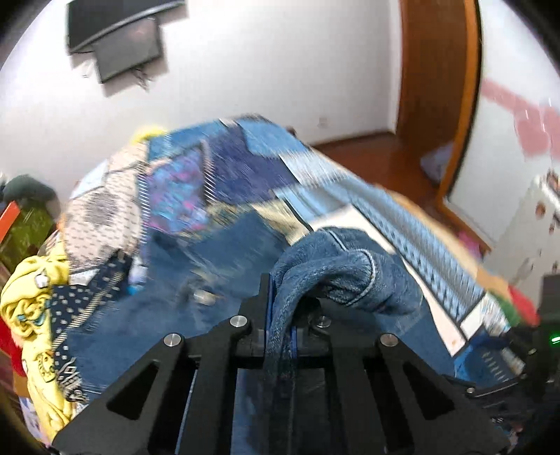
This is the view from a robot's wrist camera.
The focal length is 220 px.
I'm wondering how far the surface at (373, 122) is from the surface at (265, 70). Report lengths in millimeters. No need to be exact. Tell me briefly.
1181 millimetres

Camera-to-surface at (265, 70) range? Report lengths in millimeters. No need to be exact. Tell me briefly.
It's 1116 millimetres away.

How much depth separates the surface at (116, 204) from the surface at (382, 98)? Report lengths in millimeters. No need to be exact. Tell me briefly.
Looks like 1203 millimetres.

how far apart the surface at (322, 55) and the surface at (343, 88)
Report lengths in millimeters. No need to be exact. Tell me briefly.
approx 347 millimetres

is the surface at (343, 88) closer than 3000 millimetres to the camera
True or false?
true

